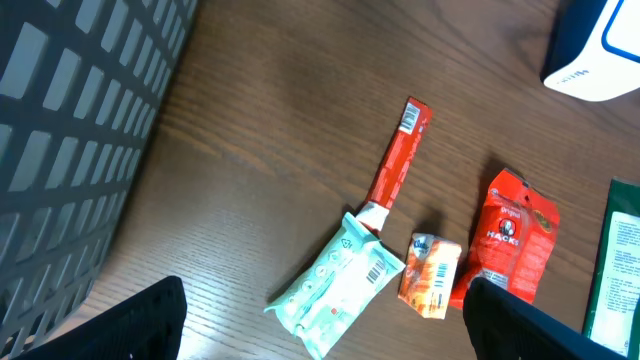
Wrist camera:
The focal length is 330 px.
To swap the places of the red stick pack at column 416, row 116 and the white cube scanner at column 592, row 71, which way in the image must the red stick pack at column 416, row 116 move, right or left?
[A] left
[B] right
B
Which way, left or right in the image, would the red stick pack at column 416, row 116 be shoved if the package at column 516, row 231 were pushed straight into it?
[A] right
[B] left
B
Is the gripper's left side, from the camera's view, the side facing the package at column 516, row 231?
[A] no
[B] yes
A
